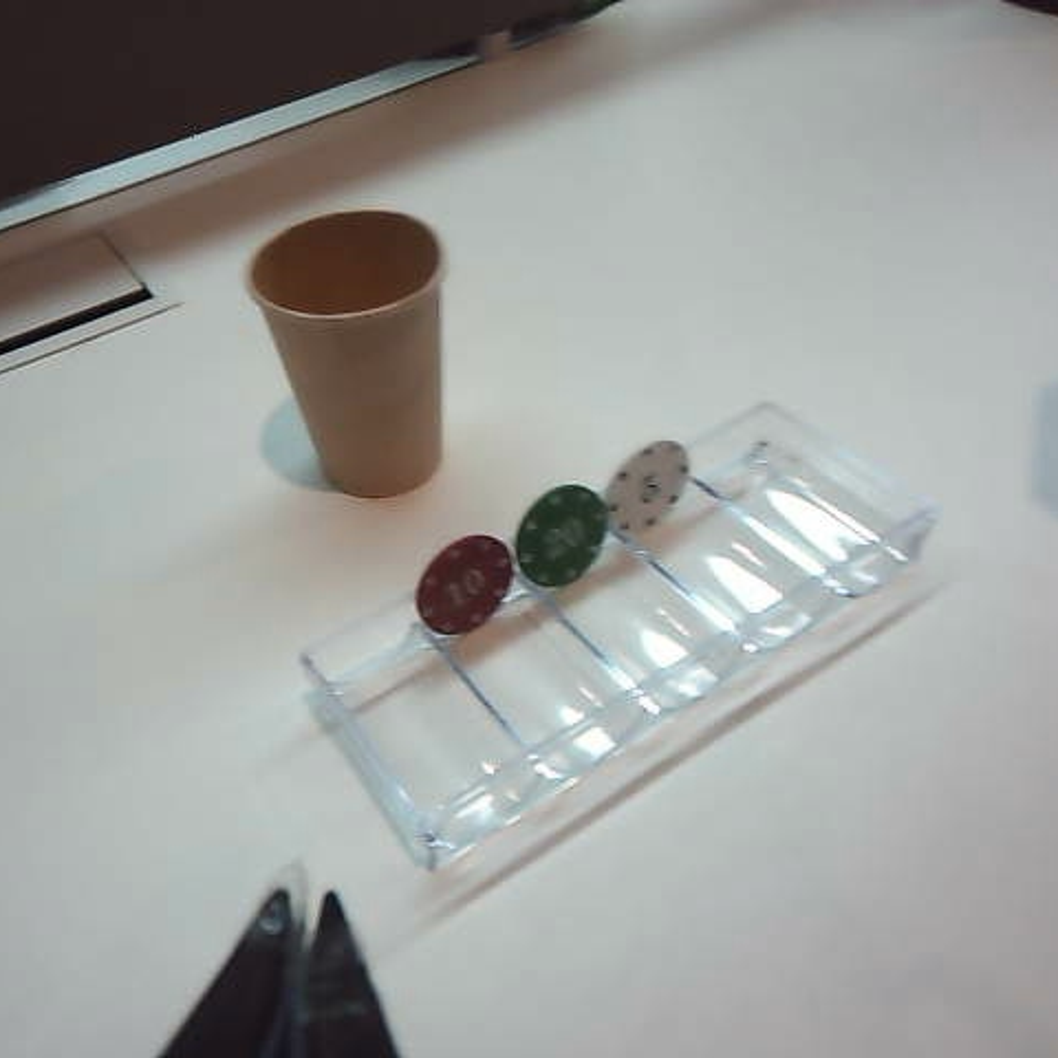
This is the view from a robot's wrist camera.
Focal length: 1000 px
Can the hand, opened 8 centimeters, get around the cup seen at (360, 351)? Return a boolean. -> true
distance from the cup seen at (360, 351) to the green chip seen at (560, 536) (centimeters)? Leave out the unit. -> 9.4
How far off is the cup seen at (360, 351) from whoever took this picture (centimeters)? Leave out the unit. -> 34.4
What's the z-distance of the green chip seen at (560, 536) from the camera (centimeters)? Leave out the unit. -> 34.6
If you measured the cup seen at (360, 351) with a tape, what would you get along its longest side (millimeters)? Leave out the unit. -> 109
